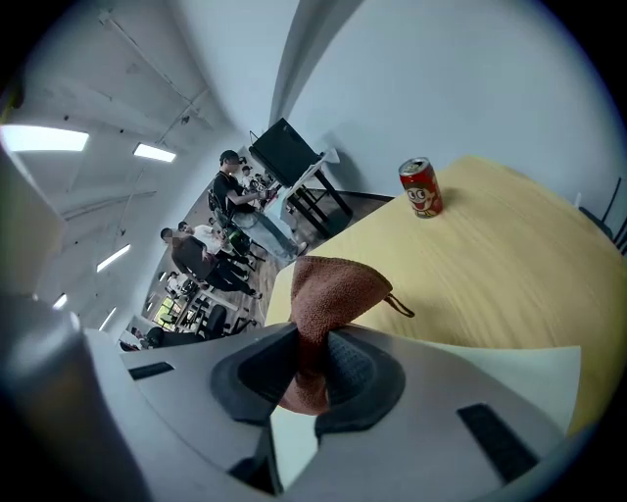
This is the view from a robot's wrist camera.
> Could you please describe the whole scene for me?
A gripper with dark fingers is holding a brownish-red cloth over a light wooden table, where a can with a cartoon face on it is standing. In the background, several people are in a large room with long ceiling lights, and a dark screen-like panel stands near a pale wall.
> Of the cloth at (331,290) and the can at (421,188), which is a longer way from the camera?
can
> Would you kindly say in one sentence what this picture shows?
It shows a wide-angle view of a gripper holding a cloth near a table with a drink can on it, with people in the room beyond.
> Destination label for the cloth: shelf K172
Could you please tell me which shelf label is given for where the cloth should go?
The cloth should go to shelf K172.
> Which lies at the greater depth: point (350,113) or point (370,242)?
point (350,113)
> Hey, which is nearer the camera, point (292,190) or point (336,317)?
point (336,317)
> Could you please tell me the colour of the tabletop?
The tabletop is a light yellowish wood colour.
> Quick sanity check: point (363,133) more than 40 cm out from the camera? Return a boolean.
true
